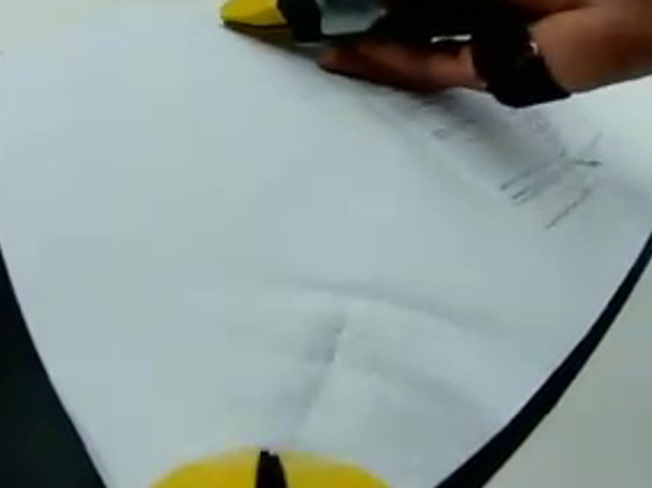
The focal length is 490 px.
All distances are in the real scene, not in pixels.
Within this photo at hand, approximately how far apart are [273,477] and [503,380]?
0.087 meters

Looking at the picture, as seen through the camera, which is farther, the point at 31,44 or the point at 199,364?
the point at 31,44

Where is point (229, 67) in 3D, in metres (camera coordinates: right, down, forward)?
(-0.052, -0.097, 0.252)

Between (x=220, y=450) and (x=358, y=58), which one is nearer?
(x=220, y=450)

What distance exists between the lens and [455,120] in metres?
0.258

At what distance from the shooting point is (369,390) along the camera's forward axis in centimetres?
14.2

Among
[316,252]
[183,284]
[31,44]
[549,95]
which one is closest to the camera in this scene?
[183,284]

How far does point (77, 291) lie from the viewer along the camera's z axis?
143 mm

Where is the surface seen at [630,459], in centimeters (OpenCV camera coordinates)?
(12.0, 8.2, 14.7)

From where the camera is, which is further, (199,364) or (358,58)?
(358,58)

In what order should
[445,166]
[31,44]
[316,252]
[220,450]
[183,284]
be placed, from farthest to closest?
1. [31,44]
2. [445,166]
3. [316,252]
4. [183,284]
5. [220,450]

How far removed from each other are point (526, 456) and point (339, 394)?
2.73 inches

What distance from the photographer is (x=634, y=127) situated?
370 millimetres

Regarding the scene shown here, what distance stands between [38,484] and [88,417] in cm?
2.5

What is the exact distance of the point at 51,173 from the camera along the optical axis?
175 mm

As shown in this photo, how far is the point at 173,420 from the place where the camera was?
12.3 centimetres

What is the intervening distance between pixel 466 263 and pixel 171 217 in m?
0.114

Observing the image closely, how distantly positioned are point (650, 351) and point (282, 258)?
0.580 ft

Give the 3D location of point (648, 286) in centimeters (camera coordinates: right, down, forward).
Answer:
(17.4, 2.4, 21.9)

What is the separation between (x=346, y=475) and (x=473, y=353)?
7.6 cm

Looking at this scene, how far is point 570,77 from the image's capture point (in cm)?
18.0

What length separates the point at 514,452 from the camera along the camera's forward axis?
14.3 cm

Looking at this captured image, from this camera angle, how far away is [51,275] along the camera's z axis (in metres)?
0.145
